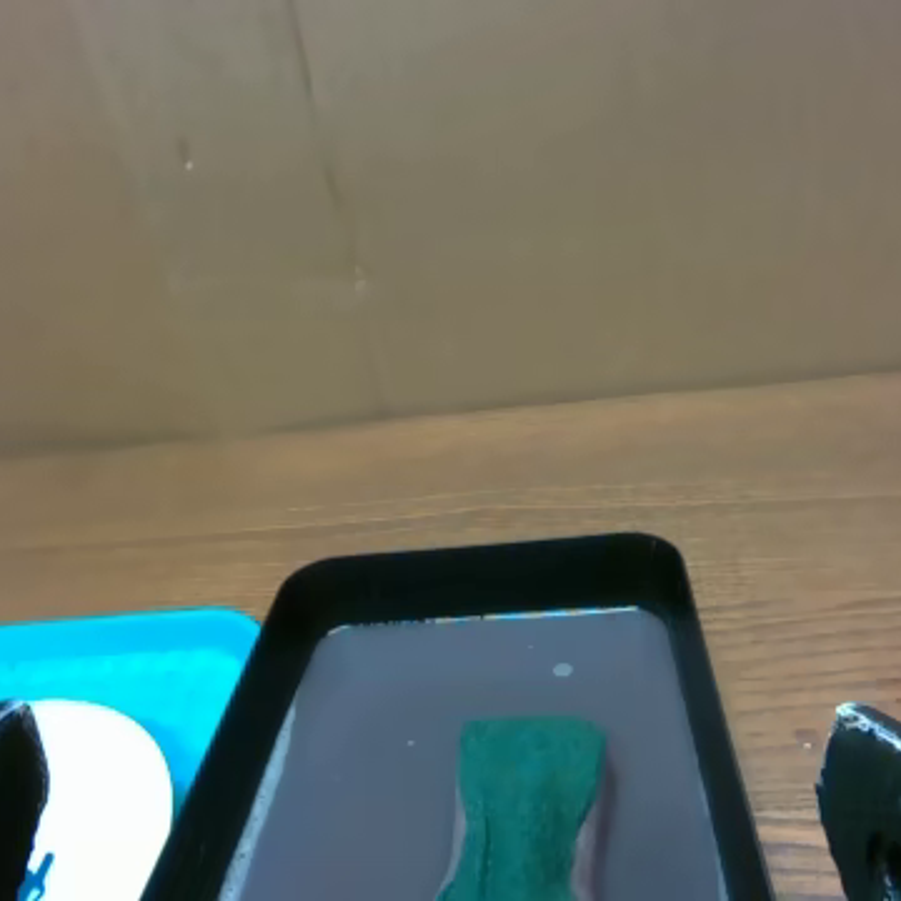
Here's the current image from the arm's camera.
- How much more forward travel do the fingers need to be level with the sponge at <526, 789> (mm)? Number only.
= 131
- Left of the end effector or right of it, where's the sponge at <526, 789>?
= right
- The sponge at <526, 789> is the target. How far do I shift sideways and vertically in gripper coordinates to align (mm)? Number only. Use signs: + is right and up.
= (33, -149)
